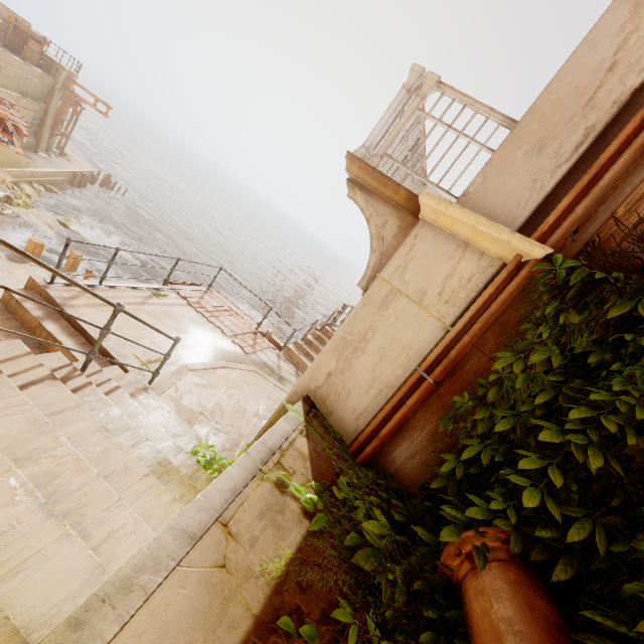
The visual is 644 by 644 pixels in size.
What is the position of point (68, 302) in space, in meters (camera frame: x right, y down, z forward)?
(-4.77, -0.37, 6.07)

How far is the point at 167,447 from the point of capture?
3697 mm

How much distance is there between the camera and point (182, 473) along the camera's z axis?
3.27 m

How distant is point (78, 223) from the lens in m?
24.9

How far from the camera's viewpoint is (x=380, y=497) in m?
2.71

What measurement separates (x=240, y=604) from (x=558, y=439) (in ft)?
6.43

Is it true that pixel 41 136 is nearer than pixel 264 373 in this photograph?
No

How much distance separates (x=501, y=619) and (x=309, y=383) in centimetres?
244

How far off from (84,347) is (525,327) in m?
6.52

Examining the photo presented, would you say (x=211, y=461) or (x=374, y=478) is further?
(x=211, y=461)

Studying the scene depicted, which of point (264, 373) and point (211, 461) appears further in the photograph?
point (264, 373)

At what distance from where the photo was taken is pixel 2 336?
5113 millimetres

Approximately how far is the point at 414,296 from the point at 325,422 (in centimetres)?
158

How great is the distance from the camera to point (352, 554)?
2078 millimetres

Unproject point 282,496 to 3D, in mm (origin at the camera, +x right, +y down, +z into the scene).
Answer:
(-264, 1160, 2139)

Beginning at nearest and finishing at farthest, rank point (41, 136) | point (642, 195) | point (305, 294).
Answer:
point (642, 195) → point (41, 136) → point (305, 294)

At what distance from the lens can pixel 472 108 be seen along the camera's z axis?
3338 millimetres

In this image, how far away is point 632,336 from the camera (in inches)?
80.2

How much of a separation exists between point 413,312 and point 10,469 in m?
3.12

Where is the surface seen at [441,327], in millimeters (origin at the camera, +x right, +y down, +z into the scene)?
(1107, 51, 2988)

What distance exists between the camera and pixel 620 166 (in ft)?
7.90

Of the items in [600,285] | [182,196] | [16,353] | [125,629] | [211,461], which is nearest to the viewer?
[125,629]

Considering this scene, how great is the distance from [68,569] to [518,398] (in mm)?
2963
